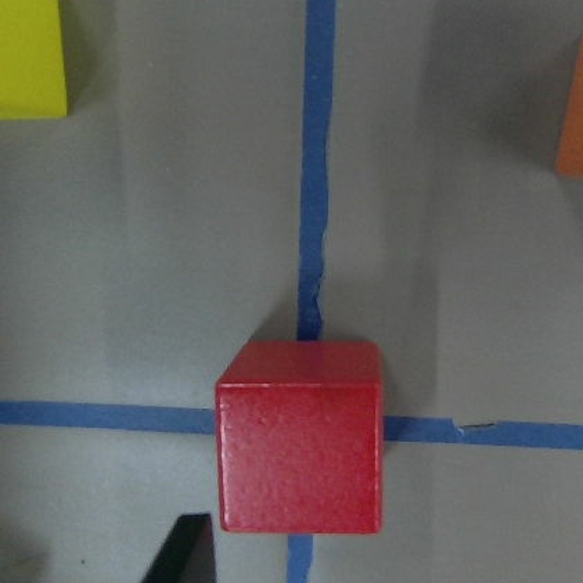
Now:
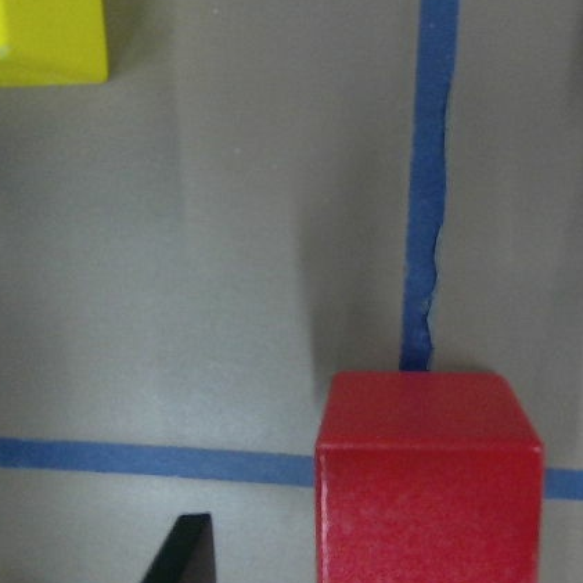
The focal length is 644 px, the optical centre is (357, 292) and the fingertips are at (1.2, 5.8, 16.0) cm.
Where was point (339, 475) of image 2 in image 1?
[233, 406]
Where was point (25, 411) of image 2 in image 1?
out of view
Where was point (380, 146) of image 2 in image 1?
[277, 167]
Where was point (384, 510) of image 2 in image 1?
[267, 432]
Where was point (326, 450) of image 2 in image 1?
[223, 388]
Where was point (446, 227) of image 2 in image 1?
[329, 229]
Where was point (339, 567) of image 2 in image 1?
[235, 475]
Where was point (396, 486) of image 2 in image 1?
[275, 414]
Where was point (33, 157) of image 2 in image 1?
[8, 174]
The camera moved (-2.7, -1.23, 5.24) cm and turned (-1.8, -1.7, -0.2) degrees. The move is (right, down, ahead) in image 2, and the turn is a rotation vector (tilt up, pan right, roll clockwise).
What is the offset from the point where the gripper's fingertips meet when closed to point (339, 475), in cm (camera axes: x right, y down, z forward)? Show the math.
Match in image 1: (233, 406)
Lens distortion: small
Without the rotation = (233, 406) rotated by (1.8, 1.7, 0.2) degrees = (253, 384)
Parallax in y = 384 - 475 = -91 px
Pixels from centre = 384 - 292 = 92 px
Depth = (focal length * move down - pixels from centre * move ahead) / parallax = (644 * (-1.23) - 92 * 5.24) / (-91) = (-792.12 - 482.08) / (-91) = -1274.2 / (-91) = 14.0 cm
Right of the camera = (x - centre x) * depth / focal length = (339 - 357) * 14.0 / 644 = -0.4 cm
Down from the camera = (y - centre y) * depth / focal length = (475 - 292) * 14.0 / 644 = 4.0 cm
Offset = (right, down, depth) - fingertips = (-0.4, 4.0, 14.0) - (1.2, 5.8, 16.0) = (-1.6, -1.8, -2.0) cm
Between the fingers? no
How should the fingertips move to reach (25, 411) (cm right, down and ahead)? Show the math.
Match in image 1: out of view, so can't triangulate
Depth: about 19.3 cm
Right of the camera = (x - centre x) * depth / focal length = (25 - 357) * 19.3 / 644 = -9.9 cm
Down from the camera = (y - centre y) * depth / focal length = (411 - 292) * 19.3 / 644 = 3.6 cm
Offset = (right, down, depth) - fingertips = (-9.9, 3.6, 19.3) - (1.2, 5.8, 16.0) = (-11.1, -2.2, 3.3) cm
Between the fingers? no
